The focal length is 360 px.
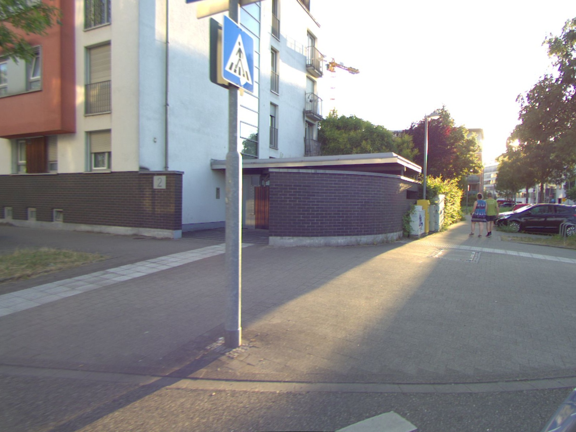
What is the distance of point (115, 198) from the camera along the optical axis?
11848mm

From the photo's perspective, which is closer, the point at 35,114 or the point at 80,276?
the point at 80,276

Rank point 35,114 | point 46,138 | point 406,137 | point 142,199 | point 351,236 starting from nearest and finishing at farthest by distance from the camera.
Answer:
1. point 351,236
2. point 142,199
3. point 35,114
4. point 46,138
5. point 406,137

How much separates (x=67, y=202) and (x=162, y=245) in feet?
20.1

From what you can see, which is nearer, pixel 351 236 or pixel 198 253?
pixel 198 253

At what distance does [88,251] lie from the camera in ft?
27.3

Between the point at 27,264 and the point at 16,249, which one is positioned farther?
the point at 16,249

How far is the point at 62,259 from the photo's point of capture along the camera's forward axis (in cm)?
745

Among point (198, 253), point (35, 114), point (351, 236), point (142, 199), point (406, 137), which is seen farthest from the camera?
point (406, 137)

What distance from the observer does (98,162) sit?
1290 cm

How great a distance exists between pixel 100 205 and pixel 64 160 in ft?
8.03

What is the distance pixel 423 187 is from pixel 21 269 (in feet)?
42.4

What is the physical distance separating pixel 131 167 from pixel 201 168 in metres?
2.91

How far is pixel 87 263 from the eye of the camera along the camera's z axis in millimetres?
7222

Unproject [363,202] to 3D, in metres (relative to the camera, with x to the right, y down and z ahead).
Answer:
(2.12, -0.36, 9.89)

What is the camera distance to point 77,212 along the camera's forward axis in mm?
12762

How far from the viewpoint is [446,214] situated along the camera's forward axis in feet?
55.7

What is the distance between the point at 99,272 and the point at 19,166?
1147 centimetres

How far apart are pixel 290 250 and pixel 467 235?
26.4ft

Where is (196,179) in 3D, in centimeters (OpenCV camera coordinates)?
(-345, -133, 1368)

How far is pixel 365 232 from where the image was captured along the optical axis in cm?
998

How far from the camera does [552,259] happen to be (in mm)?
8573

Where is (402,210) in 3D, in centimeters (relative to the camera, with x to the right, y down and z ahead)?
(377, -18, 1159)
